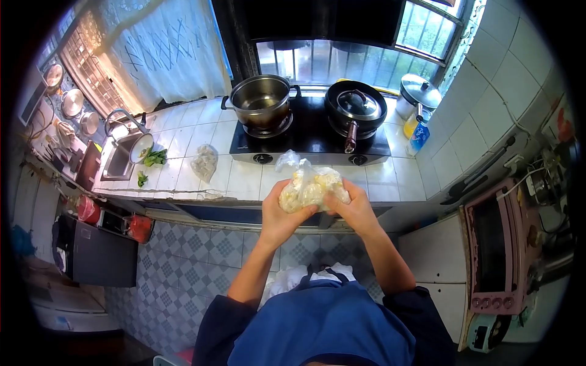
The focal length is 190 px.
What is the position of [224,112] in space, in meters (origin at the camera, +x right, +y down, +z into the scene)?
(-0.410, -0.433, 0.965)

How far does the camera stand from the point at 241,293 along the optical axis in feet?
1.10

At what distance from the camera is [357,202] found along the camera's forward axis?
0.32 m

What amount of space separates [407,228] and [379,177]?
0.75 metres

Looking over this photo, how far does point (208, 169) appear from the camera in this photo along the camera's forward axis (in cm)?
79.9

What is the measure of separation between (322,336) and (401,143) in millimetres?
961

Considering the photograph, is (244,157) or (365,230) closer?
(365,230)

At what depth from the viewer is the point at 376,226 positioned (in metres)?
0.31

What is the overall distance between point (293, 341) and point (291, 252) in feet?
3.96

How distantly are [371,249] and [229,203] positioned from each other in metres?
0.63

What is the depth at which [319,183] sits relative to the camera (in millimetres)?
323

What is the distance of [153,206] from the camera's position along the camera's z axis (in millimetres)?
1329

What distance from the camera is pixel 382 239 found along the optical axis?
0.31 metres

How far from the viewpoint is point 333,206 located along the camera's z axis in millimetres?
320

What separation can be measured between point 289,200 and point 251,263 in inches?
5.72

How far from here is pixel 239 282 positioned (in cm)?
34.0

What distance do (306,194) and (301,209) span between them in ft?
0.10

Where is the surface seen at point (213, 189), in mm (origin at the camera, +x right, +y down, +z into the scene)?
(-376, 5, 798)

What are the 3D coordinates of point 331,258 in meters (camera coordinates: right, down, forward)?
(0.278, 0.548, 1.378)
